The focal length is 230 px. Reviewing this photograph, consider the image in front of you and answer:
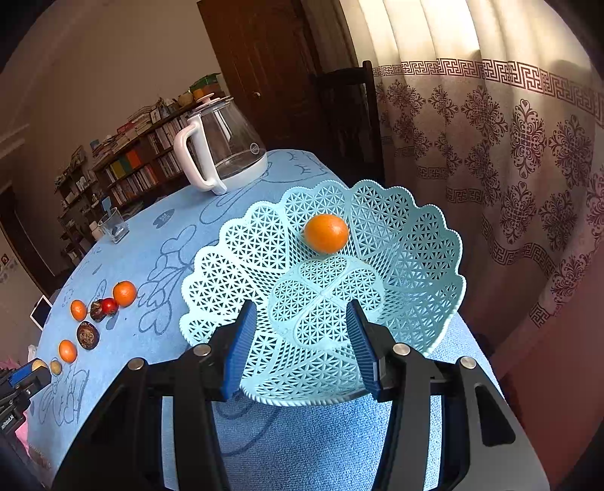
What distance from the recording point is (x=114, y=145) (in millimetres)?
1544

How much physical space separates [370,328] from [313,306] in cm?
10.3

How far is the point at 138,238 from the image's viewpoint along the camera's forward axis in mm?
432

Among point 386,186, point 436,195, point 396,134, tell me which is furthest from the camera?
point 386,186

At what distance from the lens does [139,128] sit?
1.49 meters

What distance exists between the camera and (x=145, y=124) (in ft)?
4.87

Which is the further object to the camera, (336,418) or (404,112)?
(404,112)

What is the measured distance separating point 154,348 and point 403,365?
246mm

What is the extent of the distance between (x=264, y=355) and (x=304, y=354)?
29 millimetres

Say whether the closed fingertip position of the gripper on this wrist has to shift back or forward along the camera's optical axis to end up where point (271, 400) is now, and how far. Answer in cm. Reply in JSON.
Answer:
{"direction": "back", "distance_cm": 3.7}

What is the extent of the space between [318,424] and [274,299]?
12.0 cm

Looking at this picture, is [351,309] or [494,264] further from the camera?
[494,264]

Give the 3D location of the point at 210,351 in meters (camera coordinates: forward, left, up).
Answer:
(0.074, 0.032, -0.038)

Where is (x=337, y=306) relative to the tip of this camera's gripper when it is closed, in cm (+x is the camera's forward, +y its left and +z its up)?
(5.6, -3.0, -1.2)

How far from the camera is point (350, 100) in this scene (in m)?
1.01

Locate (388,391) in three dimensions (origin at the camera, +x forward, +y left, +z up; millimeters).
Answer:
(61, -29, -47)

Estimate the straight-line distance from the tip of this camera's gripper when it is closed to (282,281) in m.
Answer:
0.10

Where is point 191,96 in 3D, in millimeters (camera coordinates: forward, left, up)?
(1423, 872, 1215)

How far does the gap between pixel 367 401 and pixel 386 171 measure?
119.9cm

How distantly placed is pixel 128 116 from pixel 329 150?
6.295ft

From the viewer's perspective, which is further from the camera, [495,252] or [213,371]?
[495,252]

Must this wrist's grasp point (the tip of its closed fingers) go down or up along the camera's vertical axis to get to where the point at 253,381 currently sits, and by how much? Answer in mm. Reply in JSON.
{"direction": "down", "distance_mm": 42}

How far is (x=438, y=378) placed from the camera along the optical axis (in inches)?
2.38

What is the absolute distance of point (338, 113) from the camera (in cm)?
108.6

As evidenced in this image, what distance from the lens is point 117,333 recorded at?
9.06 inches

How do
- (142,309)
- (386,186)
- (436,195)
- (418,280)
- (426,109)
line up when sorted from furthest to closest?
1. (386,186)
2. (436,195)
3. (426,109)
4. (142,309)
5. (418,280)

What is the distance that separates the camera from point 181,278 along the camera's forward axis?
10.90 inches
